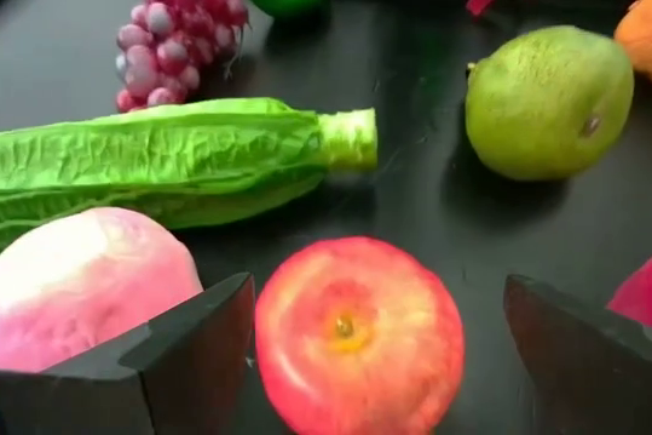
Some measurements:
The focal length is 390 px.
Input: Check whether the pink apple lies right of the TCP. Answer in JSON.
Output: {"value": false}
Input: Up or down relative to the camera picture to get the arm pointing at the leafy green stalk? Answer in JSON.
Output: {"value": "up"}
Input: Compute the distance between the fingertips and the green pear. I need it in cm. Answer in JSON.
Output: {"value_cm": 12}
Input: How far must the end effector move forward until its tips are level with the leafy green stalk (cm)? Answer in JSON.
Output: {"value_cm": 8}
